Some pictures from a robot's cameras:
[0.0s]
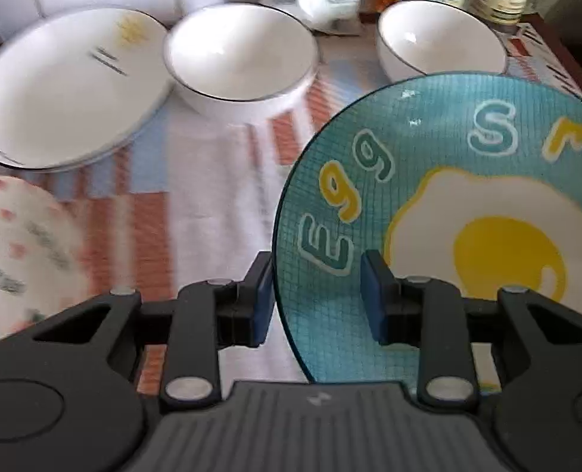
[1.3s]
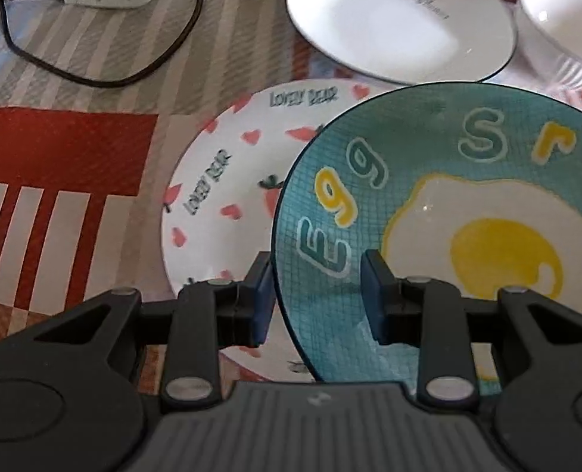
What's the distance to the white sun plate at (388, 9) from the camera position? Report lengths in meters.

0.360

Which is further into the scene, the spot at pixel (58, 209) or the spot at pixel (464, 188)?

spot at pixel (58, 209)

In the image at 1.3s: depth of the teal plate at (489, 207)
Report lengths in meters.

0.189

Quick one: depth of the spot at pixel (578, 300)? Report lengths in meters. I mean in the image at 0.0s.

0.164

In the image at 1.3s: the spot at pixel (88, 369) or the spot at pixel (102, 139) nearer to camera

spot at pixel (88, 369)

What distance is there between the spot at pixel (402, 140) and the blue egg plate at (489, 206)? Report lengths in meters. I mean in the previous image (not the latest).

0.051

